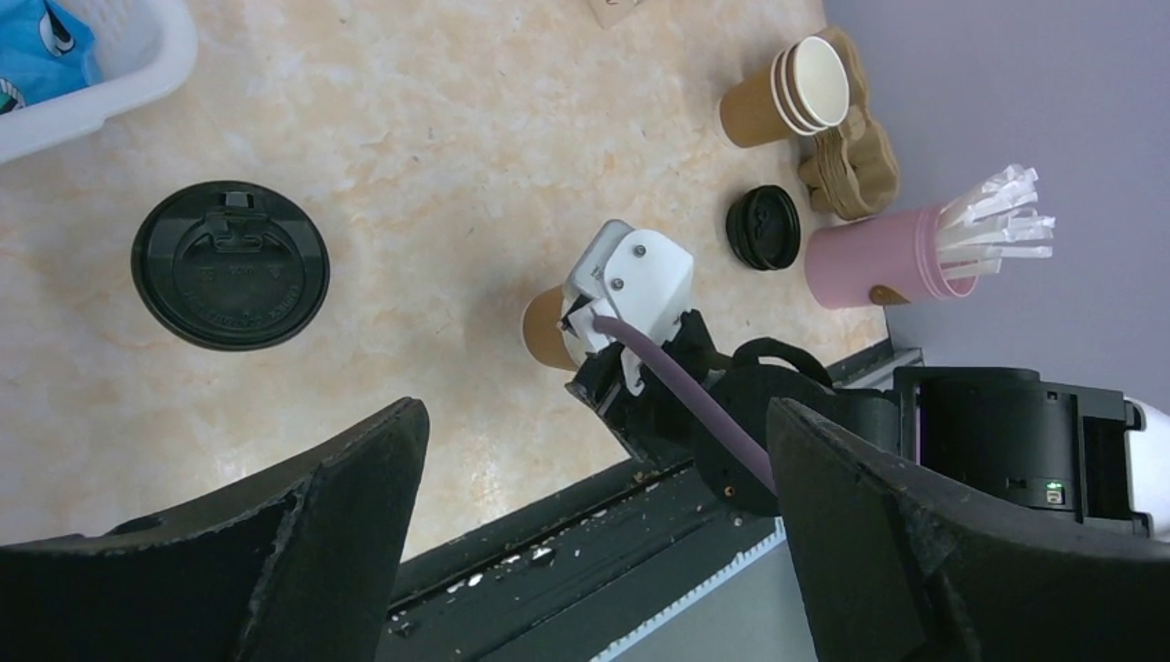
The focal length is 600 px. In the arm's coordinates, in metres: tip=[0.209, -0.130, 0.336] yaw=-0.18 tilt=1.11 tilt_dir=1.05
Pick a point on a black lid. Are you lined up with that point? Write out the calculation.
Black lid: at (229, 261)
Where the gripper would land, going straight down: (333, 408)
Offset right in the picture ≈ -0.073 m
Offset up in the picture ≈ 0.073 m
Picture right, in the arm's axes = (cos(yaw), sin(yaw)) = (cos(-0.18), sin(-0.18)) = (0.984, -0.179)
Picture up, in the arm's axes = (-sin(yaw), cos(yaw)) = (0.179, 0.984)
Move = offset right * picture right + offset up * picture up = -0.073 * (0.984, -0.179) + 0.073 * (0.179, 0.984) = (-0.059, 0.085) m
Target = tip + move = (0.209, -0.130) + (-0.059, 0.085) = (0.150, -0.045) m
Distance to move = sqrt((-0.059)^2 + 0.085^2) = 0.103 m
Lined up (within 0.02 m)? 0.103 >= 0.02, so no
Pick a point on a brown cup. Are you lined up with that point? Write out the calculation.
Brown cup: at (542, 313)
Where the gripper would land, going straight down: (333, 408)
Offset right in the picture ≈ 0.141 m
Offset up in the picture ≈ 0.074 m
Picture right, in the arm's axes = (cos(yaw), sin(yaw)) = (cos(-0.18), sin(-0.18)) = (0.984, -0.179)
Picture up, in the arm's axes = (-sin(yaw), cos(yaw)) = (0.179, 0.984)
Move = offset right * picture right + offset up * picture up = 0.141 * (0.984, -0.179) + 0.074 * (0.179, 0.984) = (0.152, 0.048) m
Target = tip + move = (0.209, -0.130) + (0.152, 0.048) = (0.361, -0.082) m
Distance to move = sqrt(0.152^2 + 0.048^2) = 0.159 m
Lined up (within 0.02 m)? 0.159 >= 0.02, so no
